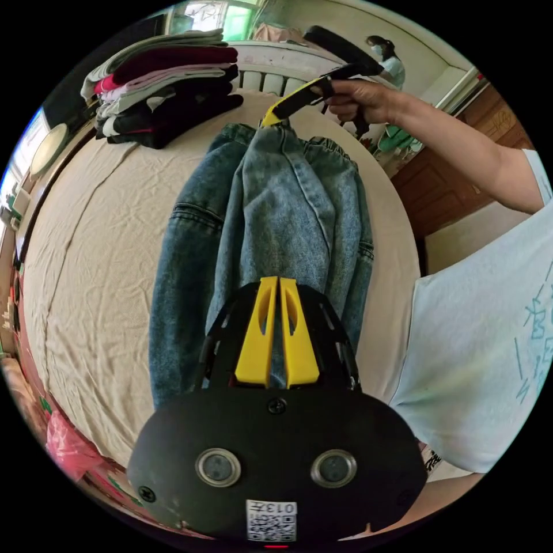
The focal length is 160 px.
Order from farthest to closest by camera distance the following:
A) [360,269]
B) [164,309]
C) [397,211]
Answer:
[397,211] → [360,269] → [164,309]

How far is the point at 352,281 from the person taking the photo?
25.6 cm

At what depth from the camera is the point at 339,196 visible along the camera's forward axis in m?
0.274

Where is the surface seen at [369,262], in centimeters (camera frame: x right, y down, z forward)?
(16.5, -3.4, 26.7)

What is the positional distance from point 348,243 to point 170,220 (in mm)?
282

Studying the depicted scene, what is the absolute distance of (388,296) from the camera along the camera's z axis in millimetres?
322

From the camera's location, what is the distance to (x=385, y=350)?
29.5cm

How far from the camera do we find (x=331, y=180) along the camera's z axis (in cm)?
29.1

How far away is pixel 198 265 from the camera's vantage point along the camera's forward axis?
21.4 cm

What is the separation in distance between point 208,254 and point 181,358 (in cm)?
15.5

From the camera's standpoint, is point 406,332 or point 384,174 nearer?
point 406,332

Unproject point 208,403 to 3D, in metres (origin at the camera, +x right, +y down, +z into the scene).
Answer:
(-0.025, 0.044, 0.045)

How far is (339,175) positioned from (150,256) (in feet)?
1.343

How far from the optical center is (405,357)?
302mm

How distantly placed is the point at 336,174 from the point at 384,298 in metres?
0.294

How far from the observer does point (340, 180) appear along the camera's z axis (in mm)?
287

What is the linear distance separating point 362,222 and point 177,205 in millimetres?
322

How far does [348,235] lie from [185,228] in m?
0.255

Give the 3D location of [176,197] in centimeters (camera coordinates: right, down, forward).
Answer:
(-20.9, -17.1, 26.6)

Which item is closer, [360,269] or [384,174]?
[360,269]

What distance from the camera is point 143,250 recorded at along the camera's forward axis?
235 mm

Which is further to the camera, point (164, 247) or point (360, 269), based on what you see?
point (360, 269)

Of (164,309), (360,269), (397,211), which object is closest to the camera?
(164,309)
